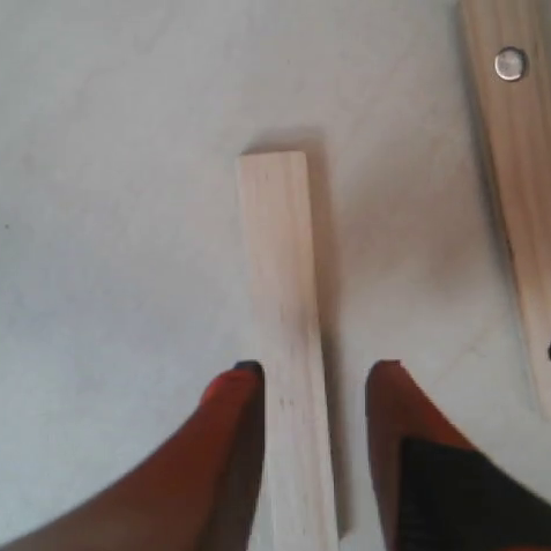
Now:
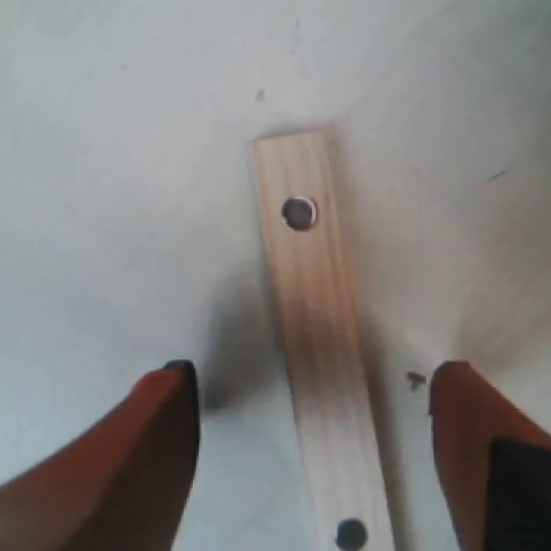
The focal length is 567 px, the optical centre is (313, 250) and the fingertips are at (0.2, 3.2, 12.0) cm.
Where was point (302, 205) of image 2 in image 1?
[513, 54]
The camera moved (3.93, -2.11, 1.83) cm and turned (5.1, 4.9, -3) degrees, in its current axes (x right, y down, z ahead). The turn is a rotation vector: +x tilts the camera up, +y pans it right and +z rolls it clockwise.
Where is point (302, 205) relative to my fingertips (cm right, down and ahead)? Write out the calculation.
In image 1: (513, 54)
Lens distortion: small
Without the rotation = (513, 54) rotated by (-5.1, -4.9, 3) degrees = (464, 122)
Shift in x = 464 - 302 = 162 px
Pixels from centre = 464 - 313 = 151 px
Depth = (focal length * move right - pixels from centre * move ahead) / shift = (567 * 3.93 - 151 * 1.83) / 162 = (2228.31 - 276.33) / 162 = 1951.98 / 162 = 12.0 cm
Right of the camera = (x - centre x) * depth / focal length = (302 - 313) * 12.0 / 567 = -0.2 cm
Down from the camera = (y - centre y) * depth / focal length = (205 - 250) * 12.0 / 567 = -1.0 cm
From the fingertips = (right, down, depth) - fingertips = (-0.2, -1.0, 12.0) - (0.2, 3.2, 12.0) = (-0.4, -4.2, 0.0) cm
Would closing now pinch that exact spot? no
